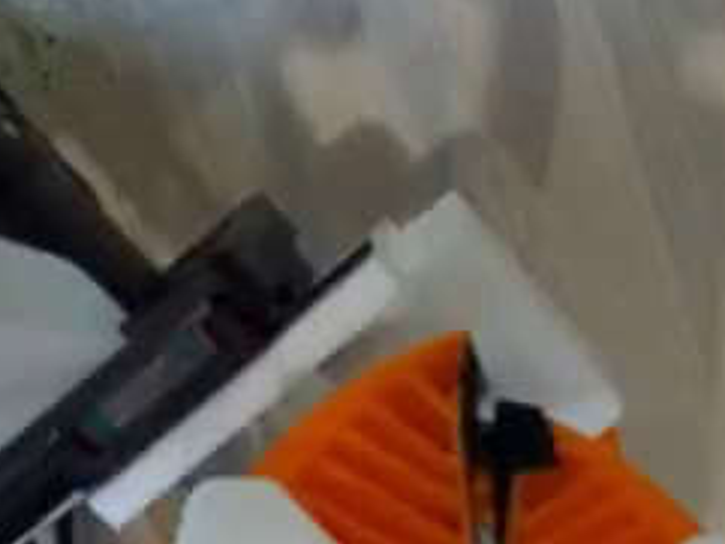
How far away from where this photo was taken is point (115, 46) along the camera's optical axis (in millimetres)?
380

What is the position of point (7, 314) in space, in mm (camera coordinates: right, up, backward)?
(-55, -7, -178)

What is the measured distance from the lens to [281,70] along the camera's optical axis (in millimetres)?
373

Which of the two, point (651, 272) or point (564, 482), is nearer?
point (564, 482)

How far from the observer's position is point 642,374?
38.3 cm

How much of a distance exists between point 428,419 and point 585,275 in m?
0.213

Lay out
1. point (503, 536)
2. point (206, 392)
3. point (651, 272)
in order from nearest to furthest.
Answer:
1. point (503, 536)
2. point (206, 392)
3. point (651, 272)

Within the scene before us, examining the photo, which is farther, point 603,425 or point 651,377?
point 651,377

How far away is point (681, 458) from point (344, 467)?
0.830 ft

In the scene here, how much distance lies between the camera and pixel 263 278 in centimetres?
20.3

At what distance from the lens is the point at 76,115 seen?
389 millimetres

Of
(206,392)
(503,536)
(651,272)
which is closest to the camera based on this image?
(503,536)

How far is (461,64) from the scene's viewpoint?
14.29 inches

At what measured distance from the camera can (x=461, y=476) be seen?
0.547 feet

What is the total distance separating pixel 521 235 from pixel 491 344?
174mm

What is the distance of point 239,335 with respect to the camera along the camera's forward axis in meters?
0.197

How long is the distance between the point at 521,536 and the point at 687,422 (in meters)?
0.240

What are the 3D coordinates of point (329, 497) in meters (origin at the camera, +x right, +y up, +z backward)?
(-0.005, -0.034, -0.165)

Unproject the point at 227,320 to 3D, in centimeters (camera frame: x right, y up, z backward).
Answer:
(-2.3, -0.9, -19.6)

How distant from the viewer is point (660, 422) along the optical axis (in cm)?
38.7

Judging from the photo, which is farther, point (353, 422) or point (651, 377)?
point (651, 377)

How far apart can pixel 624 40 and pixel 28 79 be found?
0.198 metres

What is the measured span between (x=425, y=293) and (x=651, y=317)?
0.197 m
